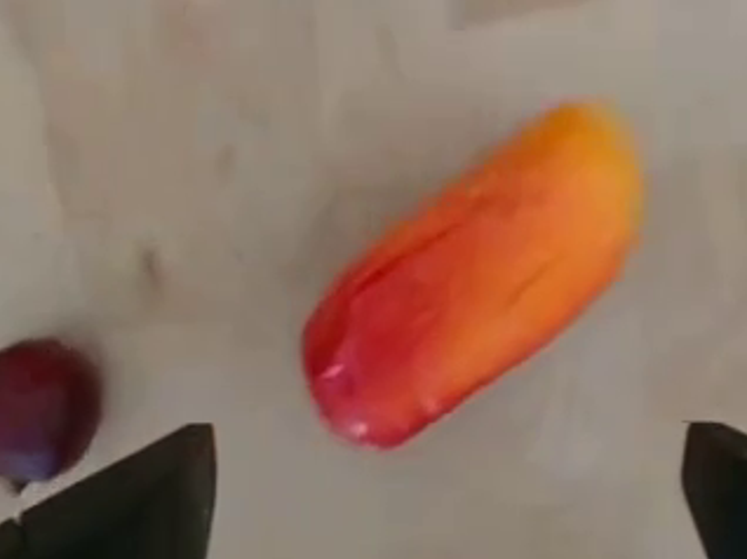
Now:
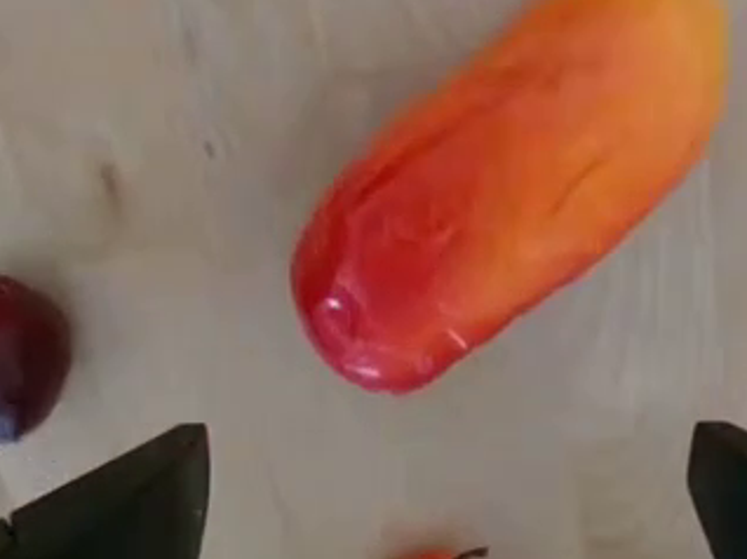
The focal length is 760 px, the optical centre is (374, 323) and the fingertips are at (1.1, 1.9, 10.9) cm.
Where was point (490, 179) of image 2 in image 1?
[461, 278]
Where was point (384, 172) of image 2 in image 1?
[380, 268]
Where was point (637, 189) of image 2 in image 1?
[572, 294]
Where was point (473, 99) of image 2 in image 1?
[449, 217]
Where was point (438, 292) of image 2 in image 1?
[418, 364]
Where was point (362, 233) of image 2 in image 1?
[361, 315]
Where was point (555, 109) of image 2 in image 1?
[511, 229]
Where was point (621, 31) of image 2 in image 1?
[561, 174]
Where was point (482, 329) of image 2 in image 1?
[452, 397]
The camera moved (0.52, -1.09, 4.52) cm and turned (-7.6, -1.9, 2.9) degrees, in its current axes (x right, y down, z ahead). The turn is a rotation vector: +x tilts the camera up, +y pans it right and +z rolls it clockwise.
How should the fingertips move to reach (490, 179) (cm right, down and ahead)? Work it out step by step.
Match in image 1: (461, 278)
Lens distortion: small
Corrected for the turn = (461, 278) rotated by (7.6, 1.9, -2.9) degrees = (483, 170)
Parallax in y = 170 − 179 = -9 px, too small to triangulate
Depth by eye ≈ 15.6 cm
Right of the camera = (x − centre x) × depth ÷ focal length = (490 − 374) × 15.6 ÷ 760 = 2.4 cm
Down from the camera = (y − centre y) × depth ÷ focal length = (179 − 323) × 15.6 ÷ 760 = -3.0 cm
From the fingertips = (right, down, depth) − fingertips = (2.4, -3.0, 15.6) − (1.1, 1.9, 10.9) = (1.3, -4.9, 4.7) cm
Would the fingertips close on that exact spot? no
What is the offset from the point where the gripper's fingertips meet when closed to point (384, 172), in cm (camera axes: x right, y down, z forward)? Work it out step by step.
Match in image 1: (380, 268)
Lens distortion: small
Corrected for the turn = (380, 268) rotated by (7.6, 1.9, -2.9) degrees = (400, 164)
Parallax in x = 400 − 384 = 16 px
Pixels from centre = 400 − 374 = 26 px
Depth = (focal length × move right − pixels from centre × move ahead) ÷ parallax = (760 × 0.52 − 26 × 4.52) ÷ 16 = (395.2 − 117.52) ÷ 16 = 277.68 ÷ 16 = 17.4 cm
Right of the camera = (x − centre x) × depth ÷ focal length = (384 − 374) × 17.4 ÷ 760 = 0.2 cm
Down from the camera = (y − centre y) × depth ÷ focal length = (172 − 323) × 17.4 ÷ 760 = -3.5 cm
From the fingertips = (right, down, depth) − fingertips = (0.2, -3.5, 17.4) − (1.1, 1.9, 10.9) = (-0.9, -5.4, 6.5) cm
Would the fingertips close on that exact spot? no
